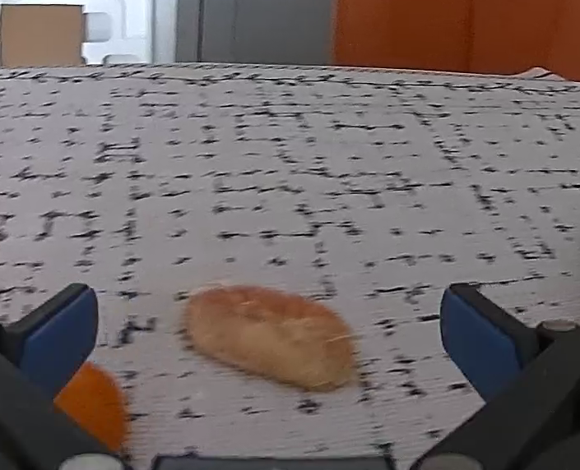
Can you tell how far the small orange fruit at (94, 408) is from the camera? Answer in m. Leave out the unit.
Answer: 0.176
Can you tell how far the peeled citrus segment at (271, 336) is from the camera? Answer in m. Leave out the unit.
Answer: 0.232
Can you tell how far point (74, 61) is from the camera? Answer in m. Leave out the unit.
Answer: 1.538
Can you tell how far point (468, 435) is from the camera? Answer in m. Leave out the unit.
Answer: 0.071
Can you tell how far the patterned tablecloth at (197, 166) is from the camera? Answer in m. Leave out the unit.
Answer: 0.347
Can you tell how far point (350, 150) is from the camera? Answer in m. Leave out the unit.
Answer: 0.382
